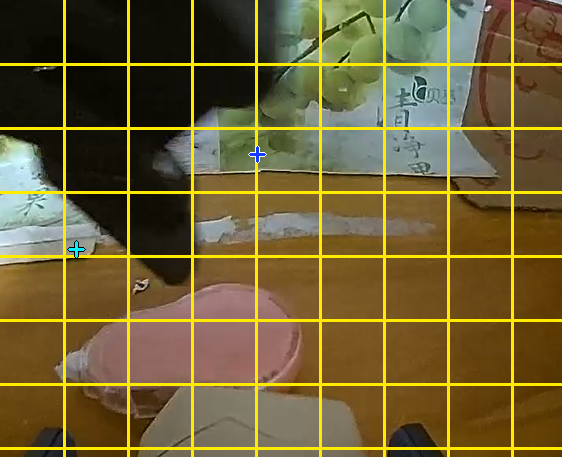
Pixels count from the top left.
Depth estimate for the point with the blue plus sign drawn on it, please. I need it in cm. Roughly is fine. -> 27
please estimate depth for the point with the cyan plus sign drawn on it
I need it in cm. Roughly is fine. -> 21
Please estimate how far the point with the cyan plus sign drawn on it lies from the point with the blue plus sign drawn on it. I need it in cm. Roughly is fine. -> 11
